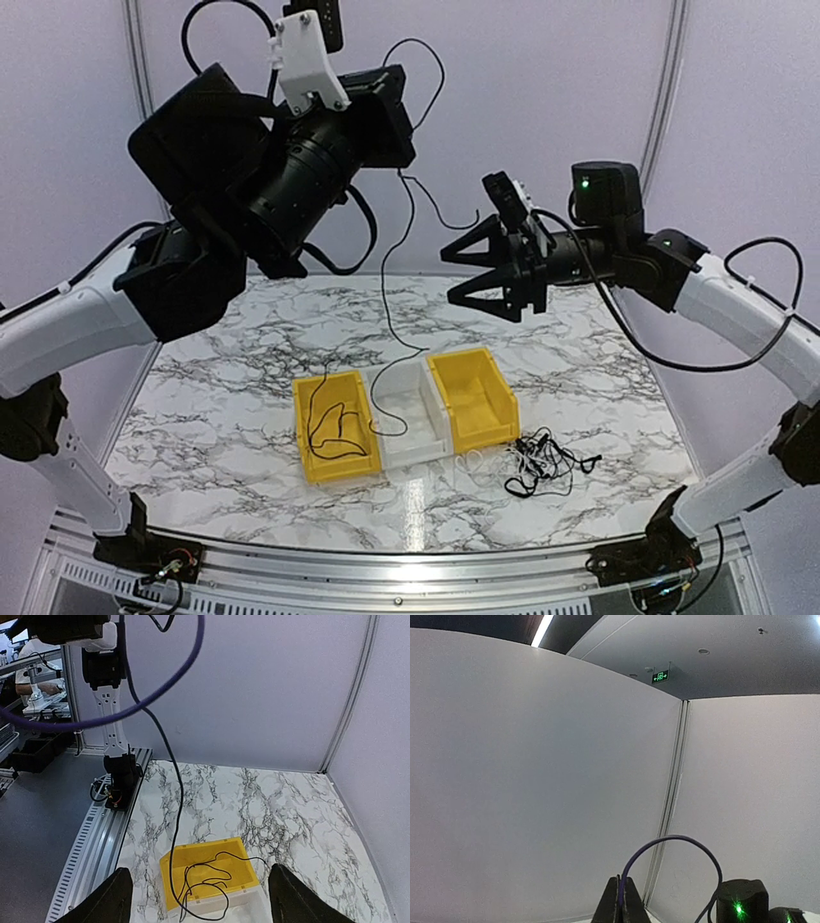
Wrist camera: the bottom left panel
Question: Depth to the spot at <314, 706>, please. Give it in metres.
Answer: 0.714 m

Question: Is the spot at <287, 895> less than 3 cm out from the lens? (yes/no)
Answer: No

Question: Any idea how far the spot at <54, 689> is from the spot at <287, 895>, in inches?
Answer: 58.3 in

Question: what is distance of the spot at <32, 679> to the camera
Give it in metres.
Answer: 0.677 m

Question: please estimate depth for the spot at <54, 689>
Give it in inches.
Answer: 43.2 in

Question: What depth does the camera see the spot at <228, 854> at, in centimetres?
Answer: 45.1 cm

